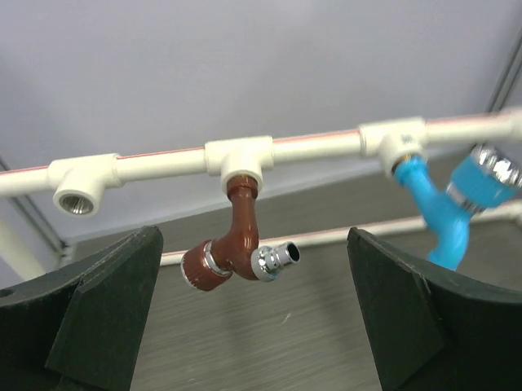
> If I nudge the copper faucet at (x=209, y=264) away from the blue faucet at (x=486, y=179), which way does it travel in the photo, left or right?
left
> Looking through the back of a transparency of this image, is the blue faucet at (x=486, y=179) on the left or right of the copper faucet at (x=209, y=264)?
left
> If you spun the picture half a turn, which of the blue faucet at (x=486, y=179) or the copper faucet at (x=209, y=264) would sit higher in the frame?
the copper faucet
